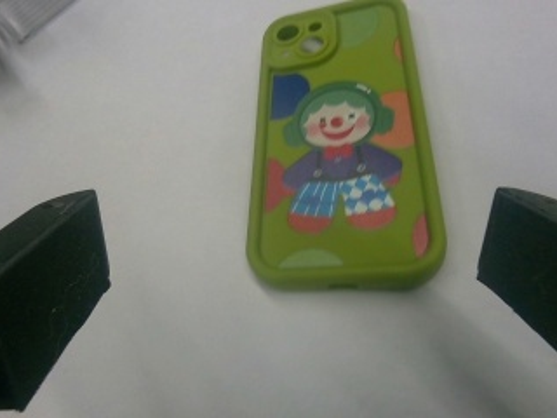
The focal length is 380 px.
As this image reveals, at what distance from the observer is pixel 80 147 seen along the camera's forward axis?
229mm

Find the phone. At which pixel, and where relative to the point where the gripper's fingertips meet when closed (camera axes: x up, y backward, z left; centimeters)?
(345, 148), offset (3.2, -5.1, -2.4)

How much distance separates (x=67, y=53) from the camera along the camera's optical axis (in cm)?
28.3

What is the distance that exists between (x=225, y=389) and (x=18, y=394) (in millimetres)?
95

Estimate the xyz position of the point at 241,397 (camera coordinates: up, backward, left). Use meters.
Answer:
(-0.070, -0.140, 0.014)

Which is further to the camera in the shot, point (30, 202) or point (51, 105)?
point (51, 105)

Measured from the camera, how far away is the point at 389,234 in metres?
0.142

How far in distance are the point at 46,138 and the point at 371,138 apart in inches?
8.25

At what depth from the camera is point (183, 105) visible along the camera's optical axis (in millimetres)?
220

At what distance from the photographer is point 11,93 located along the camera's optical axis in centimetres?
28.0

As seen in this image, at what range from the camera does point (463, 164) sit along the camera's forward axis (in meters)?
0.157

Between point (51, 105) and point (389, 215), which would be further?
point (51, 105)

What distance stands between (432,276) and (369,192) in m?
0.039

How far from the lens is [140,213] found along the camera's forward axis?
0.631ft

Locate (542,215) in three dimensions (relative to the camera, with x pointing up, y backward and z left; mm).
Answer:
(-1, -73, -50)

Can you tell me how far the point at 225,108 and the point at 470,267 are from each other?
14.3 cm

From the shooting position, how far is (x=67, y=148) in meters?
0.232

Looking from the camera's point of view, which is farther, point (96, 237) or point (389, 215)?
point (389, 215)
